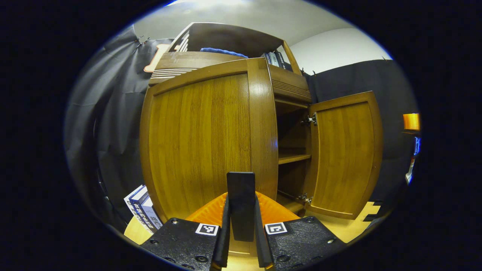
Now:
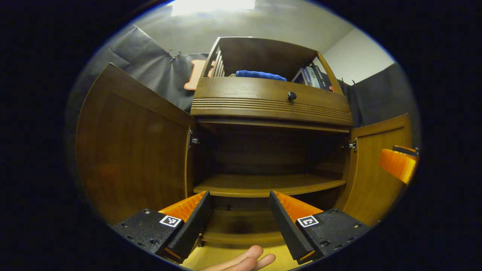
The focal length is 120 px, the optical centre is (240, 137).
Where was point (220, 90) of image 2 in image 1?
[182, 62]
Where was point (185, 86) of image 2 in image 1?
[145, 69]
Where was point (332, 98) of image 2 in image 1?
[292, 76]
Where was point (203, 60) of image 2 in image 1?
[167, 44]
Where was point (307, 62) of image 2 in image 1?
[271, 49]
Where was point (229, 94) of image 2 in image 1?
[191, 65]
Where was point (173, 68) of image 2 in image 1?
[137, 52]
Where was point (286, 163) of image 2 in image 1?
hidden
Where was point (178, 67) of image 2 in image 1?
[142, 52]
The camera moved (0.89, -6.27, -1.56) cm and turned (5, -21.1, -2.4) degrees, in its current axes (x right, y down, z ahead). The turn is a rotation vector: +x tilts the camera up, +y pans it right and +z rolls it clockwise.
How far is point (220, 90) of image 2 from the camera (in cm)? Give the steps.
In image 1: (182, 62)
Lens distortion: too large to triangulate
Depth ≈ 30.9 cm
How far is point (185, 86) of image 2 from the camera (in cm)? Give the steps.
In image 1: (145, 69)
Lens distortion: too large to triangulate
Depth ≈ 67.4 cm
